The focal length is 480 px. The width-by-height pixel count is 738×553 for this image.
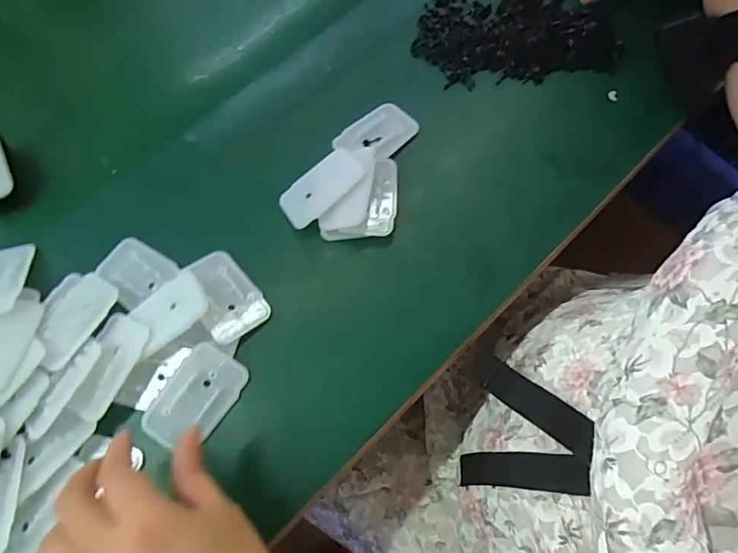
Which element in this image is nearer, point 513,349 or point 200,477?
point 200,477

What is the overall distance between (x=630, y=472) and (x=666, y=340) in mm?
70

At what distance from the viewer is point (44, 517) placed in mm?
292

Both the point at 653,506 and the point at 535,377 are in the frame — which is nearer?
the point at 653,506

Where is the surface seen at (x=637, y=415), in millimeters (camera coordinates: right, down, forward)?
(126, 65, 226)

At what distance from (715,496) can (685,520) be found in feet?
0.067

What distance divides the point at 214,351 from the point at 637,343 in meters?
0.262

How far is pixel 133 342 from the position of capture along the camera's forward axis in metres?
0.324

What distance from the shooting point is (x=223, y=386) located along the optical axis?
0.327 metres

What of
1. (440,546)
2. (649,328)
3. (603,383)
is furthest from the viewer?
(440,546)

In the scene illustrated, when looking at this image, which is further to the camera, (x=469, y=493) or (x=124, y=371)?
(x=469, y=493)

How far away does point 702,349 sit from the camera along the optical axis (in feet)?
0.744

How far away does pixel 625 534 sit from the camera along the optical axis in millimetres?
196

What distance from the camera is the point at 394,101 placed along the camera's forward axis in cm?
41.8

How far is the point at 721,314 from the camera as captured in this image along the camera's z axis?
0.230 meters

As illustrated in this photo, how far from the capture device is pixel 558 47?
425 millimetres

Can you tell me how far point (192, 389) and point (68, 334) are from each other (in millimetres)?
98

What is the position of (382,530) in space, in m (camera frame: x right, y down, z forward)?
(0.012, 0.222, 0.417)

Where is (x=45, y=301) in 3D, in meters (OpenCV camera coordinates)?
(-0.238, 0.019, 0.347)

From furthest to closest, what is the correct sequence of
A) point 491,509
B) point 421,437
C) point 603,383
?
point 421,437 → point 491,509 → point 603,383

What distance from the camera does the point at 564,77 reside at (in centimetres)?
42.4

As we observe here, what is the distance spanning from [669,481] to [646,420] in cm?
2.8

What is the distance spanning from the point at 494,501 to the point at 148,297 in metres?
0.291
